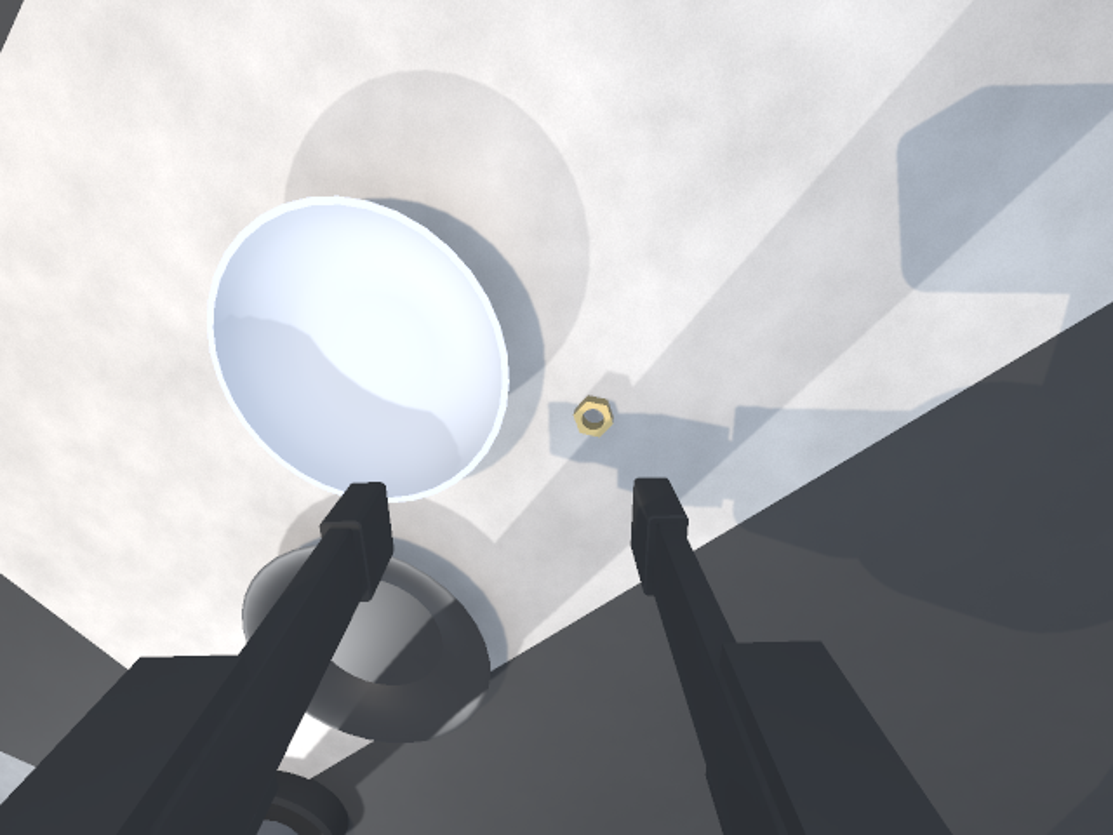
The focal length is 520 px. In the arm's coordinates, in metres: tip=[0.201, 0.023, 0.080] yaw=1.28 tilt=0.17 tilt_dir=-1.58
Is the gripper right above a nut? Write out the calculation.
Nut: pixel (593, 427)
Going straight down, the gripper lands at: (558, 395)
Error right in the image ≈ 0.017 m
Error up in the image ≈ -0.014 m
Image right, in the arm's axes = (cos(yaw), sin(yaw)) = (cos(1.28), sin(1.28)) = (0.287, 0.958)
Image up, in the arm's axes = (-sin(yaw), cos(yaw)) = (-0.958, 0.287)
Move = error right × image right + error up × image up = 0.017 × (0.287, 0.958) + (-0.014) × (-0.958, 0.287) = (0.018, 0.012) m
Target = tip + move = (0.201, 0.023) + (0.018, 0.012) = (0.219, 0.035) m
Length of the move = √(0.018² + 0.012²) = 0.022 m
Lined up (within 0.02 m)? 0.022 ≥ 0.02, so no
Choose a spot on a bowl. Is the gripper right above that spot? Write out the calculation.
Bowl: pixel (357, 348)
Going straight down, the gripper lands at: (558, 395)
Error right in the image ≈ -0.095 m
Error up in the image ≈ 0.020 m
Image right, in the arm's axes = (cos(yaw), sin(yaw)) = (cos(1.28), sin(1.28)) = (0.287, 0.958)
Image up, in the arm's axes = (-sin(yaw), cos(yaw)) = (-0.958, 0.287)
Move = error right × image right + error up × image up = -0.095 × (0.287, 0.958) + 0.020 × (-0.958, 0.287) = (-0.046, -0.085) m
Target = tip + move = (0.201, 0.023) + (-0.046, -0.085) = (0.155, -0.062) m
Length of the move = √((-0.046)² + (-0.085)²) = 0.097 m
Lined up (within 0.02 m)? 0.097 ≥ 0.02, so no
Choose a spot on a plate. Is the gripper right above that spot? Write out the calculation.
Plate: pixel (390, 656)
Going straight down, the gripper lands at: (558, 395)
Error right in the image ≈ -0.103 m
Error up in the image ≈ -0.174 m
Image right, in the arm's axes = (cos(yaw), sin(yaw)) = (cos(1.28), sin(1.28)) = (0.287, 0.958)
Image up, in the arm's axes = (-sin(yaw), cos(yaw)) = (-0.958, 0.287)
Move = error right × image right + error up × image up = -0.103 × (0.287, 0.958) + (-0.174) × (-0.958, 0.287) = (0.137, -0.149) m
Target = tip + move = (0.201, 0.023) + (0.137, -0.149) = (0.338, -0.126) m
Length of the move = √(0.137² + (-0.149)²) = 0.202 m
Lined up (within 0.02 m)? 0.202 ≥ 0.02, so no
